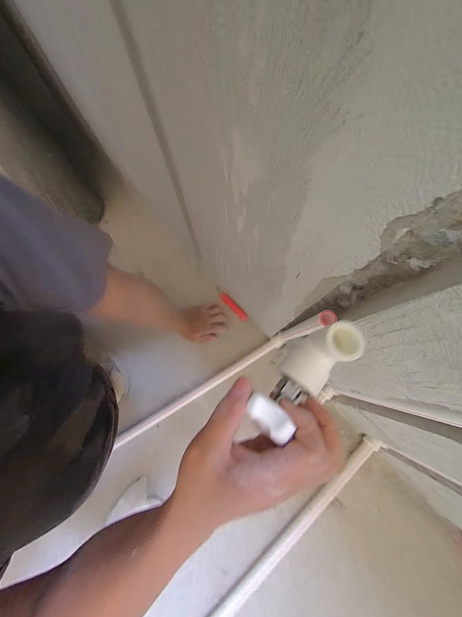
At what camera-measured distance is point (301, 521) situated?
0.45m

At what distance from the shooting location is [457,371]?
6.56 inches

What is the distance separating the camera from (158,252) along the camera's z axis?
0.90m

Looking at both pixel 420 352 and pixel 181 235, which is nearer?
pixel 420 352

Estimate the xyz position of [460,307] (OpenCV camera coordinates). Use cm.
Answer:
(15.3, -0.1, 13.2)

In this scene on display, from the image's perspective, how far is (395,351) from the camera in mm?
212

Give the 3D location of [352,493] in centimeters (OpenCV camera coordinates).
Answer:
(29.7, 45.3, 48.7)

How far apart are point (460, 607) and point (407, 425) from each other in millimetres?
527

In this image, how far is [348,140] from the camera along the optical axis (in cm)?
12.0

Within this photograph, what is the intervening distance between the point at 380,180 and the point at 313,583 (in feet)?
2.54

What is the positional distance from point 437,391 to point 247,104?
0.32 m

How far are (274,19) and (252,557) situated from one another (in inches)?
31.55

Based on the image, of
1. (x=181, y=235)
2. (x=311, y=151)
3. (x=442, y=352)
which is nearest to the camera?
(x=311, y=151)

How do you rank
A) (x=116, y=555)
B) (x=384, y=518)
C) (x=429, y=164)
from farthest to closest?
(x=384, y=518), (x=116, y=555), (x=429, y=164)

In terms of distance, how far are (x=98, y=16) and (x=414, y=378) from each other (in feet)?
2.46

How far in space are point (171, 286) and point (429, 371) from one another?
2.966 feet

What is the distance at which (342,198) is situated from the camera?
0.14 meters

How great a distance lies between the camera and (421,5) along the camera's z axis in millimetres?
77

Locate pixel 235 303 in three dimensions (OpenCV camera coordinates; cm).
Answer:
(1.3, -1.5, 62.7)

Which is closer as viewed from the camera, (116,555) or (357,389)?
(116,555)

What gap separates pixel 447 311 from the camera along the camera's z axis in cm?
14.1

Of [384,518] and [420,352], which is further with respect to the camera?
[384,518]

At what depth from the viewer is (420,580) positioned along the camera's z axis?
0.42 m
